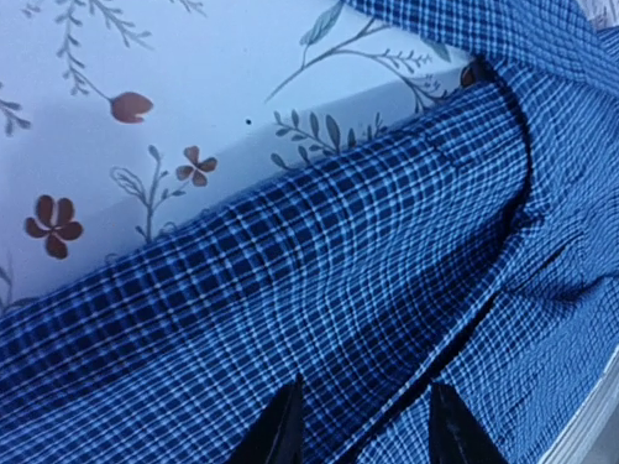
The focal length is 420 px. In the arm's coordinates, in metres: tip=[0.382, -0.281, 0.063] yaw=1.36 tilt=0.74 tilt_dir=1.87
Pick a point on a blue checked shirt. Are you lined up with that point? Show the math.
Blue checked shirt: pixel (470, 250)
Spot straight below the gripper: (276, 334)
Error right in the image: about 0.101 m
Error up in the image: about 0.012 m
Image right, in the arm's axes = (cos(yaw), sin(yaw)) = (cos(1.36), sin(1.36)) = (0.209, 0.978)
Image up, in the arm's axes = (-sin(yaw), cos(yaw)) = (-0.978, 0.209)
Move = error right * image right + error up * image up = 0.101 * (0.209, 0.978) + 0.012 * (-0.978, 0.209) = (0.009, 0.101) m
New position = tip + move = (0.382, -0.281) + (0.009, 0.101) = (0.391, -0.180) m
Length of the move = sqrt(0.009^2 + 0.101^2) = 0.101 m
Lined up (within 0.02 m)? 0.101 >= 0.02, so no
